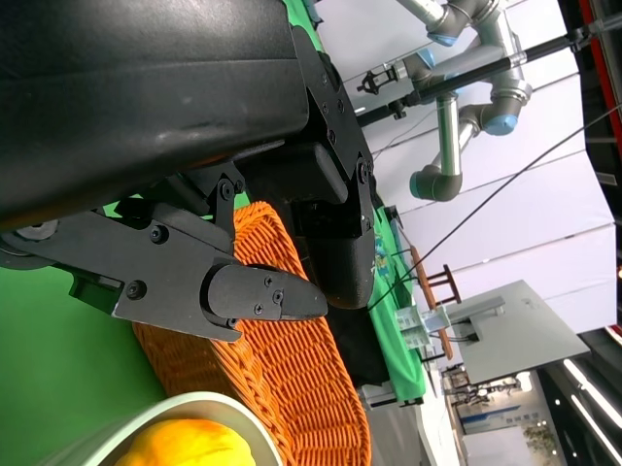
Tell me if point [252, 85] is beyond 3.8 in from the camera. No.
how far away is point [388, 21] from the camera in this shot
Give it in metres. 1.60
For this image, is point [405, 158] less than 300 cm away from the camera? Yes.
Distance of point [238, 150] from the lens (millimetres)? 76
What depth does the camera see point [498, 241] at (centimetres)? 185
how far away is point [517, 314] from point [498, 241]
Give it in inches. 24
